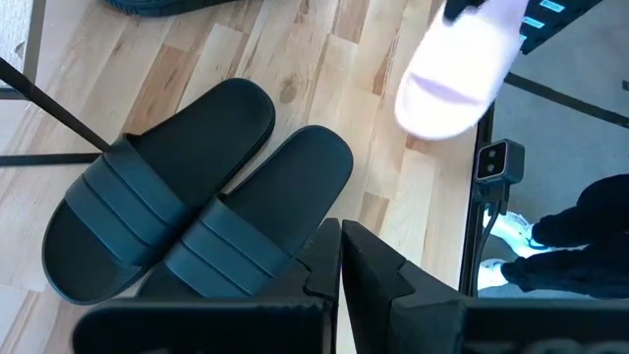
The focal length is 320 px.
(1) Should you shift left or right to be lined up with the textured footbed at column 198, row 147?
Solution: Left
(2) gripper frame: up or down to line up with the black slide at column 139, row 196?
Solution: Down
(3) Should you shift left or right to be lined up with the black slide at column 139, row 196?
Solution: Left
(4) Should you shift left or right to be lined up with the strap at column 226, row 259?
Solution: Left
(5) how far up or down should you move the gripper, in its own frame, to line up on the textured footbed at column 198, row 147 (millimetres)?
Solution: Down by 20 mm
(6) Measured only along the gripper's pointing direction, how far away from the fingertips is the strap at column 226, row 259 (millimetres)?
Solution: 130 mm
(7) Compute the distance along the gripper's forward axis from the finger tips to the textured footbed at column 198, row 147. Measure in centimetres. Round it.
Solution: 20 cm
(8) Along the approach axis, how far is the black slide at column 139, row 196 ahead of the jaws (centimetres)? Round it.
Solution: 14 cm
